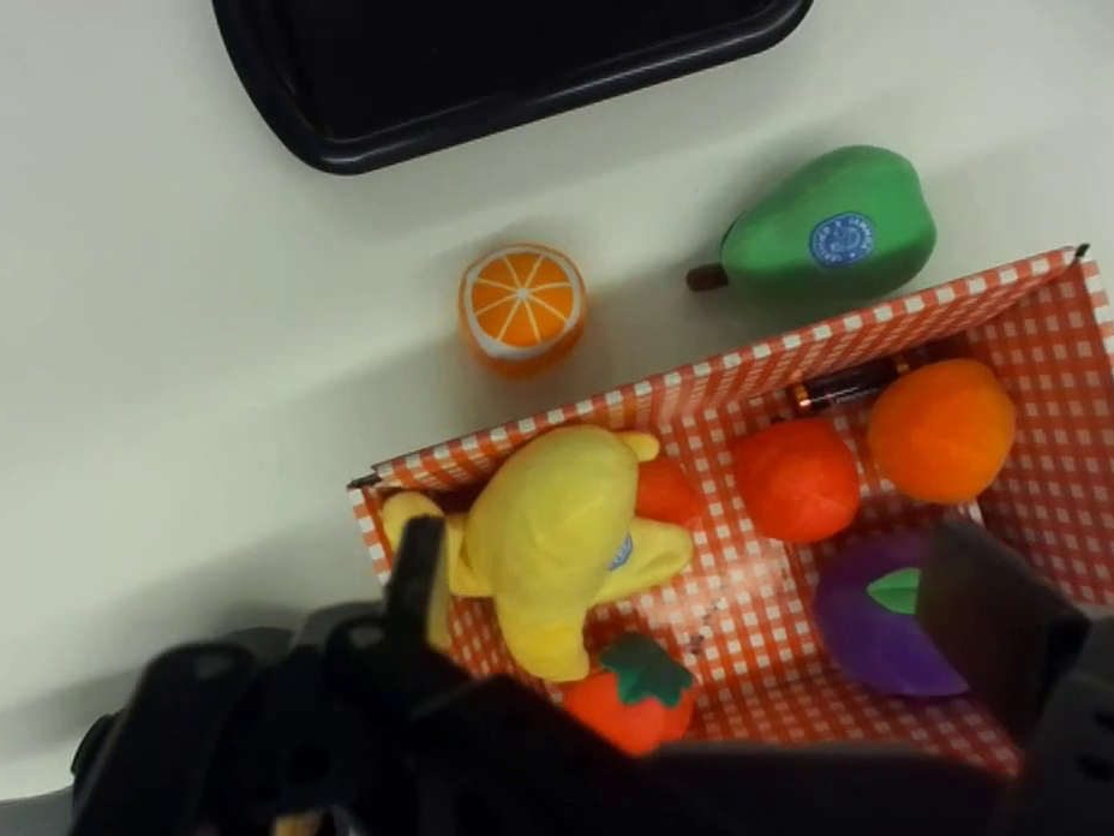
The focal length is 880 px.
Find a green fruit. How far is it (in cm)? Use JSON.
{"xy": [832, 233], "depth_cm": 33.9}
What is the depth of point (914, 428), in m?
0.343
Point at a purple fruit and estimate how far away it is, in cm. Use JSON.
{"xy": [854, 626], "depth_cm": 34.7}
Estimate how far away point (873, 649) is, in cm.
34.4
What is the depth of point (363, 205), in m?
0.405
